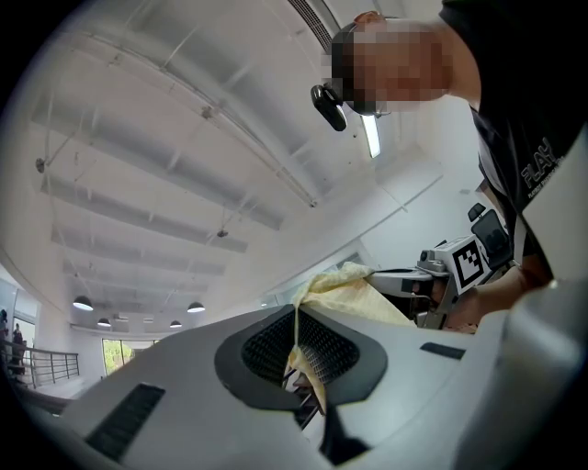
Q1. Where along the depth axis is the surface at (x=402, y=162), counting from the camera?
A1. 255.9 centimeters

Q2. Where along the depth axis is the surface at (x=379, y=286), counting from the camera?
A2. 18.7 centimeters

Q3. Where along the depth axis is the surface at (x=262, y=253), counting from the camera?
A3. 427.6 centimeters

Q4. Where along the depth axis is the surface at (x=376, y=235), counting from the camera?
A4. 278.9 centimeters

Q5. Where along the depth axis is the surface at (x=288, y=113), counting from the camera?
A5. 169.4 centimeters

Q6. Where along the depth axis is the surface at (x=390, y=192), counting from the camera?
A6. 265.6 centimeters

